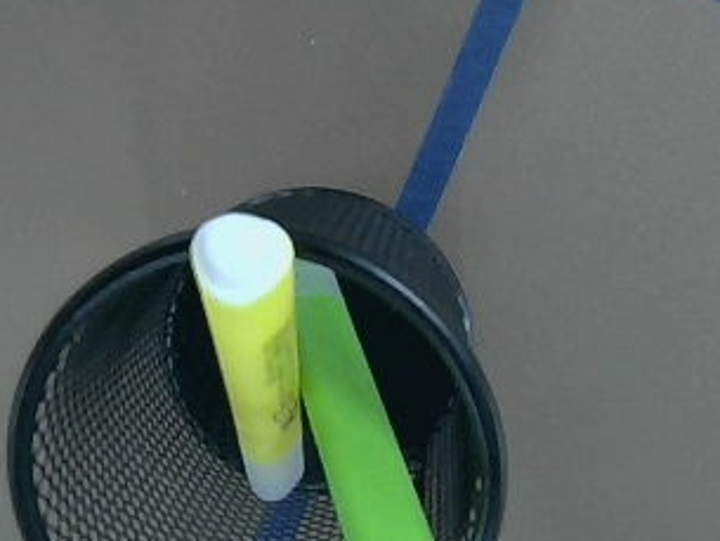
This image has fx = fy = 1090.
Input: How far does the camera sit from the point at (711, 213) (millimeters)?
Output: 275 mm.
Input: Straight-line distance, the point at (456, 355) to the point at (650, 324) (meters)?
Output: 0.107 m.
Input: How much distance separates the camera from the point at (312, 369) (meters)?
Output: 0.215 m.
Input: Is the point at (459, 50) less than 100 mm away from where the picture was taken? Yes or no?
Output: No.
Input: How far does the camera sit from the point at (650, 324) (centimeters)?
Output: 28.1 cm.
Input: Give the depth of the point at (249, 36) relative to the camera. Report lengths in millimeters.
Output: 275 mm.
